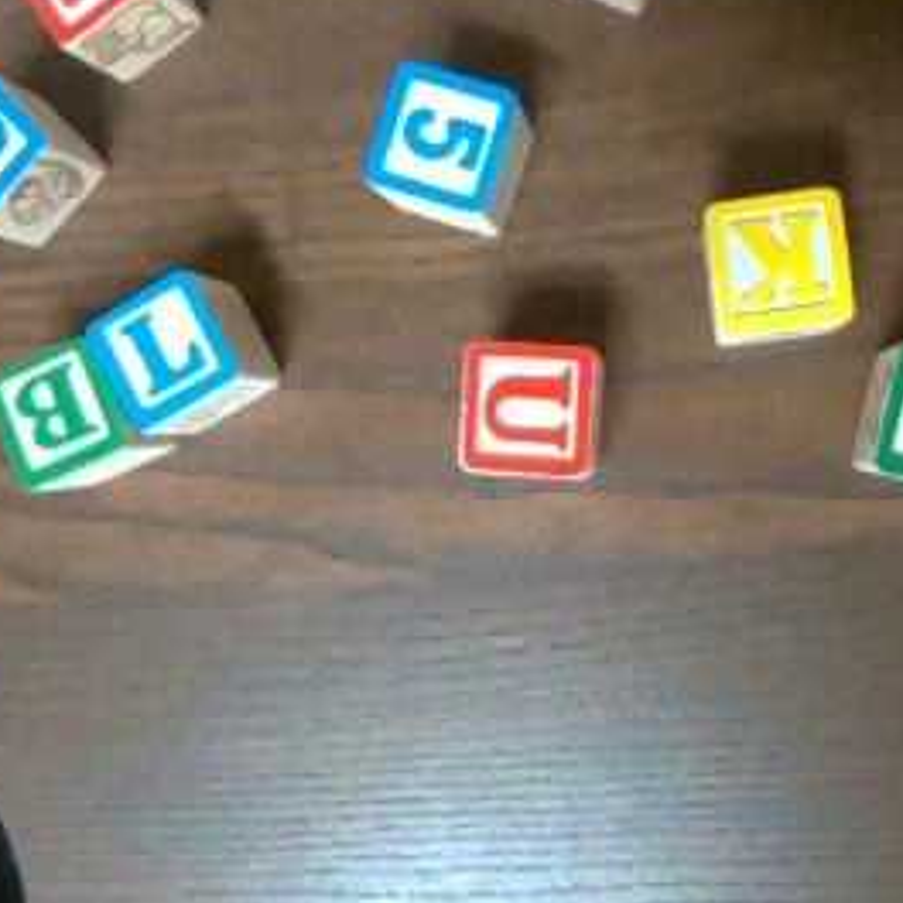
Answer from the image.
Question: If a detector's box for the red-framed cube at 531,388 landed squarely on the yellow cube at 774,237, is the box displaced to the left or right of where it belongs? Answer in JSON.
Answer: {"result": "right"}

Question: Which way should the yellow cube at 774,237 be pushed to move it toward the nearest side edge of the photo, left or right? Answer in JSON.
Answer: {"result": "right"}

